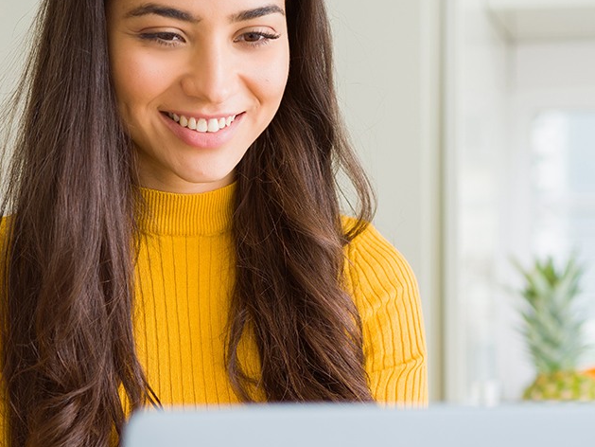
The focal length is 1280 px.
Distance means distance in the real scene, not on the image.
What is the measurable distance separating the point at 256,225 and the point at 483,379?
888 mm

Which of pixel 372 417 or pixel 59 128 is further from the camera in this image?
pixel 59 128

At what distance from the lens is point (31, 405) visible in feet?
3.39

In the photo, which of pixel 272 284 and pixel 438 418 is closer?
pixel 438 418

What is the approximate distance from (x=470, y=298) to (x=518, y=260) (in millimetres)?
515

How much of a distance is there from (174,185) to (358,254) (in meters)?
0.19

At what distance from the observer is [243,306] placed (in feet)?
3.82

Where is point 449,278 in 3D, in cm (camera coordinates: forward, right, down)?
(174, 20, 7)

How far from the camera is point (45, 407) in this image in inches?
40.4

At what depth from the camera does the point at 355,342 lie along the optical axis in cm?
115

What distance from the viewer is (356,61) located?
5.76ft

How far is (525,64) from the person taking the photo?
233 cm

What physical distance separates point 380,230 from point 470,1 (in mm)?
356

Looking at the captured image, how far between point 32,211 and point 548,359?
110cm

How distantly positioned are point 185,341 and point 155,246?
0.10m

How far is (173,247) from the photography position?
47.2 inches

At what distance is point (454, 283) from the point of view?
5.69 feet

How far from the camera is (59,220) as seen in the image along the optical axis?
1093mm

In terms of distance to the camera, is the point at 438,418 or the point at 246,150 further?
the point at 246,150

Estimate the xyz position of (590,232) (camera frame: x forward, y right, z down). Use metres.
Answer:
(2.37, 0.54, 0.02)

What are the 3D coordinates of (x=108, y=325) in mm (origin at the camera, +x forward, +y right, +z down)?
(1097, -164, 88)
